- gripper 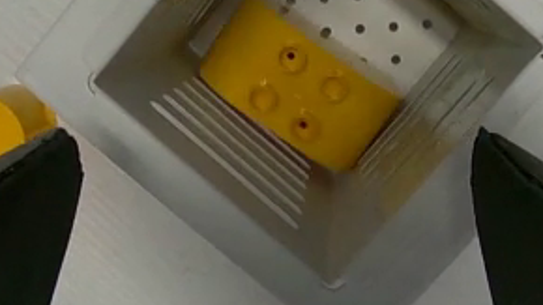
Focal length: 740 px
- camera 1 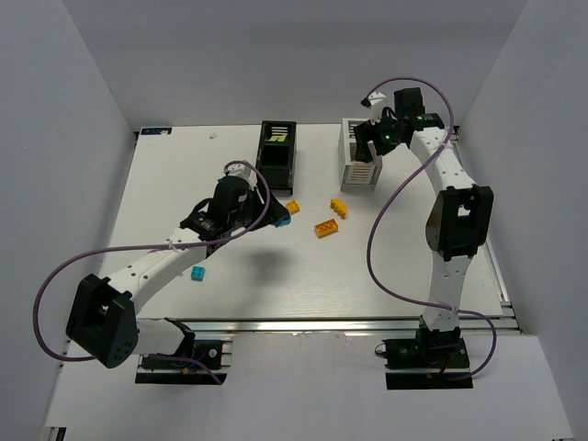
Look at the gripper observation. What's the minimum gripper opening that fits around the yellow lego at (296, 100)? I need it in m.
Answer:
0.032
